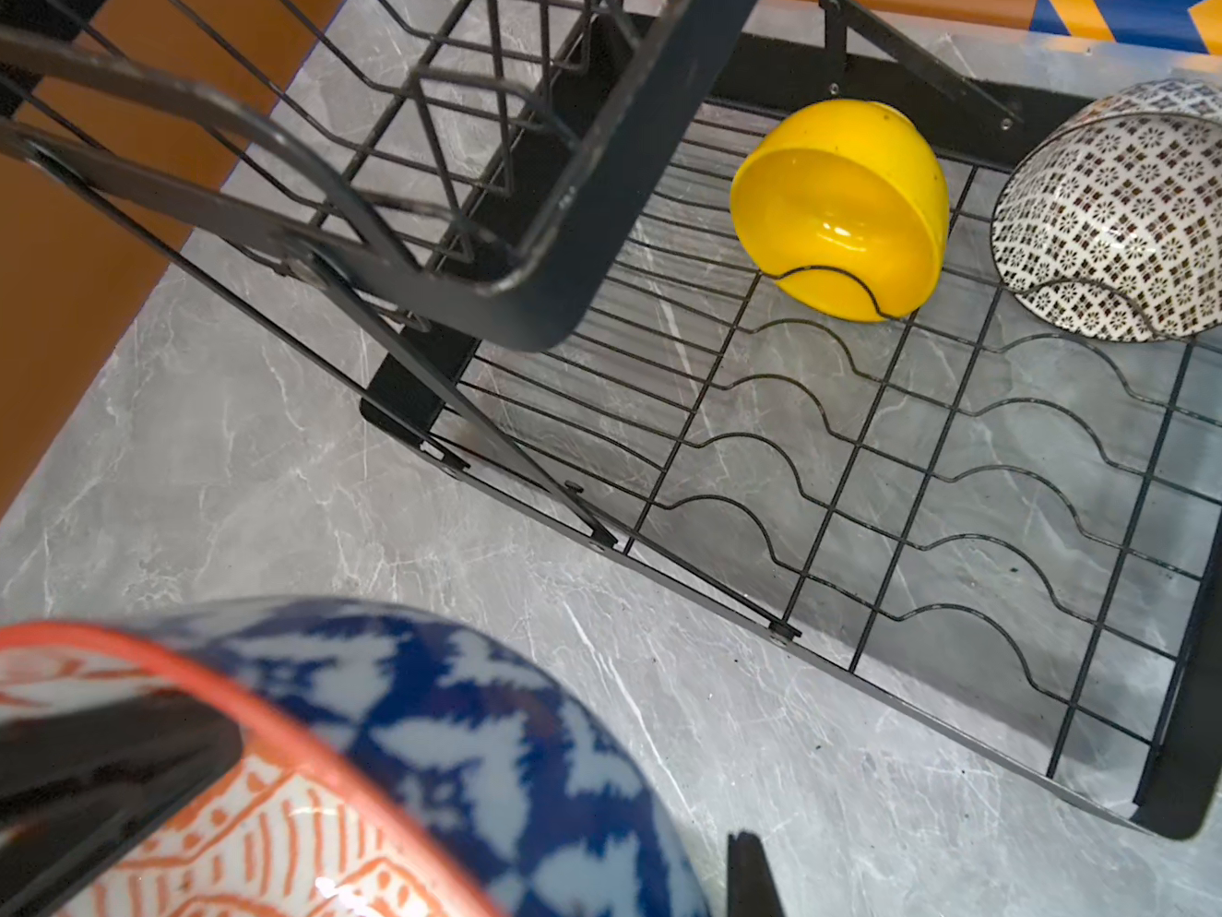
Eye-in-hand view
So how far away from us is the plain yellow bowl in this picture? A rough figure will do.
262 mm
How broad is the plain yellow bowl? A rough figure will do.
103 mm
